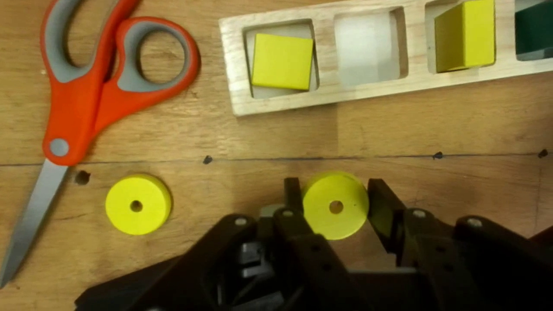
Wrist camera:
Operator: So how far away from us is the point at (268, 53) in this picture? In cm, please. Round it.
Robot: 17 cm
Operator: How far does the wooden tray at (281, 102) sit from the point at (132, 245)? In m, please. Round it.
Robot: 0.13 m
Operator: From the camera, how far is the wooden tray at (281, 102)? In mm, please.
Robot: 178 mm
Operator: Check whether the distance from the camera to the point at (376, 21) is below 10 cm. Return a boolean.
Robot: false
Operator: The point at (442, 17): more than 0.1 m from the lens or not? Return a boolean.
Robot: true
